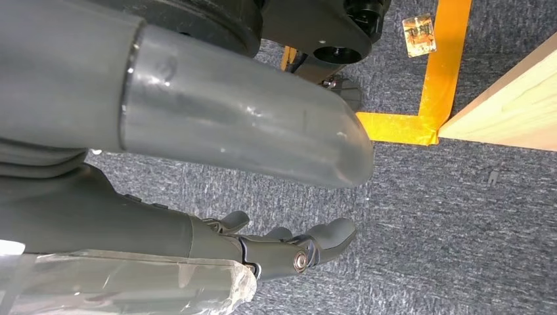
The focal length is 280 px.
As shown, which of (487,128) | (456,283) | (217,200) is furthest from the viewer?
(217,200)

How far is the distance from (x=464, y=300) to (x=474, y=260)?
0.283 ft

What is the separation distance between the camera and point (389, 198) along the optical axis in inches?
25.49

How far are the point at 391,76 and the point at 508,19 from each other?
0.835 ft

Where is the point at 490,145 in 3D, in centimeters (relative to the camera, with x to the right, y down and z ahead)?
(44.8, -3.3, 58.9)

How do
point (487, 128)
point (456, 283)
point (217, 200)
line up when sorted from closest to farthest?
point (487, 128)
point (456, 283)
point (217, 200)

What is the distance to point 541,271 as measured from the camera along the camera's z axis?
554mm

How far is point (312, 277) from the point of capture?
2.286 ft

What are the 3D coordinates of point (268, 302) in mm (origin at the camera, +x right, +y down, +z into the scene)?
(-22, 366, 727)

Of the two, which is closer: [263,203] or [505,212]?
[505,212]

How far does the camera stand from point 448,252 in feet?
1.98

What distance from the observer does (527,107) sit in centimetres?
32.6

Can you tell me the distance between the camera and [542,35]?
1.901 feet

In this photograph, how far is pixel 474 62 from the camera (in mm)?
609

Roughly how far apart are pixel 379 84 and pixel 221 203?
1.685 feet

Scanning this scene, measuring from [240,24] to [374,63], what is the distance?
59.8 cm

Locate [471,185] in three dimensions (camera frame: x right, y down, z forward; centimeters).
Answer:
(41.2, 5.2, 59.6)

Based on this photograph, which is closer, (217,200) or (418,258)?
(418,258)

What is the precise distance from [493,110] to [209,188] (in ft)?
2.17

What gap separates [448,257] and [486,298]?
0.340ft

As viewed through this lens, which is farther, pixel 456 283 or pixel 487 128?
pixel 456 283

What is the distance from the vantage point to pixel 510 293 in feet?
1.86

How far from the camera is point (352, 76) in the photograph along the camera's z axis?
0.69m
